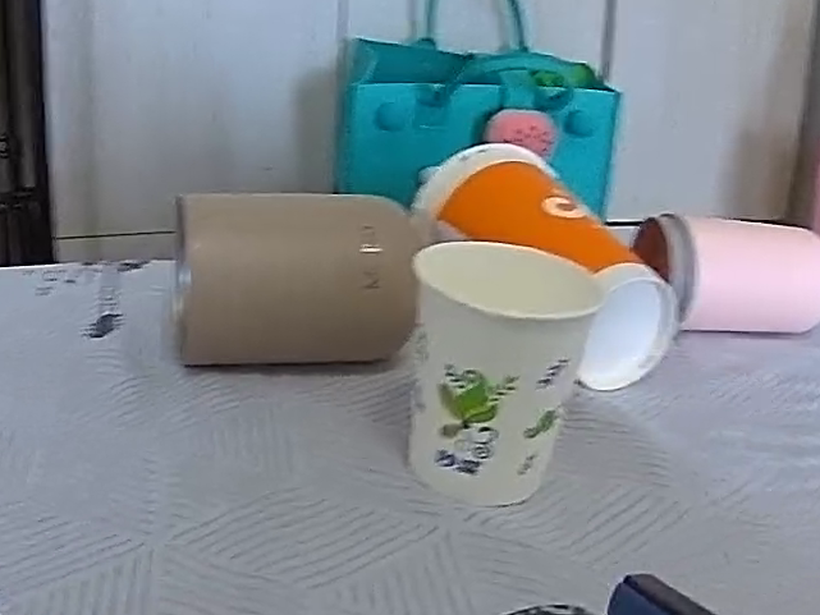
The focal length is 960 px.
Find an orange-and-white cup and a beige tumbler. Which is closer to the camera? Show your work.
Orange-and-white cup: at (489, 191), depth ≈ 47.2 cm
Beige tumbler: at (276, 276), depth ≈ 39.7 cm
Comparison: 39.7 < 47.2
Closer: beige tumbler
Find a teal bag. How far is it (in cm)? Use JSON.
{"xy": [418, 104], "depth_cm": 94.1}
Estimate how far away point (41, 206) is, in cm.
113.3
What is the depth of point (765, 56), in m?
1.194
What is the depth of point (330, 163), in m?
1.160
